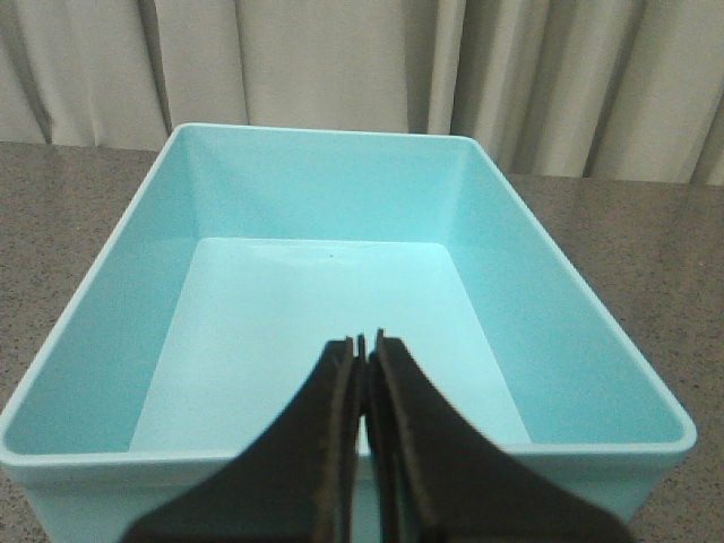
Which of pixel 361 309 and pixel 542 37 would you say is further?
pixel 542 37

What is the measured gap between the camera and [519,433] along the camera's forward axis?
0.316 metres

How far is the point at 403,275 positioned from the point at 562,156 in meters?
0.327

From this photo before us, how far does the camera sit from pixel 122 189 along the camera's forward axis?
1.819 ft

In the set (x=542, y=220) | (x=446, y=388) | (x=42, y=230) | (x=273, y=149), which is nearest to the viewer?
(x=446, y=388)

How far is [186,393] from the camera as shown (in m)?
0.326

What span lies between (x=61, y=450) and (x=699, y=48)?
0.690 m

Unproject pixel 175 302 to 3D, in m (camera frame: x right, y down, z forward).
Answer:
(-0.133, 0.040, 0.395)

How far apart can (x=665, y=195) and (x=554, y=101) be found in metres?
0.167

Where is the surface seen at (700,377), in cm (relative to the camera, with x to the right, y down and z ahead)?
(22.8, 8.8, 37.7)

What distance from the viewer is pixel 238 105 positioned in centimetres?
61.0

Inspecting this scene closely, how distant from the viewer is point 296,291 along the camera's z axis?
16.65 inches

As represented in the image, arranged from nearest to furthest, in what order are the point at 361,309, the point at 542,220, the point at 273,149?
the point at 361,309 < the point at 273,149 < the point at 542,220

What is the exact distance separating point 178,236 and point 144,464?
0.253 meters

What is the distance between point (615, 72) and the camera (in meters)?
0.644

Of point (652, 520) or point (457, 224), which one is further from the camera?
point (457, 224)

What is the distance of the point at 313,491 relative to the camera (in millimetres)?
64

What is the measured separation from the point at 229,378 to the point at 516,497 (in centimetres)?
29.8

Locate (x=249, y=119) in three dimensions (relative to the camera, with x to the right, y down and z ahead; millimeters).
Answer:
(-130, -145, 637)

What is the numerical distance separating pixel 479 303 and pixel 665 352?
5.31 inches

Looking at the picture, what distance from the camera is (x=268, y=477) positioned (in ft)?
0.219

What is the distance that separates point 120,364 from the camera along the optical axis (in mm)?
278

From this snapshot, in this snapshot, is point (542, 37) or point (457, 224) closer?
point (457, 224)
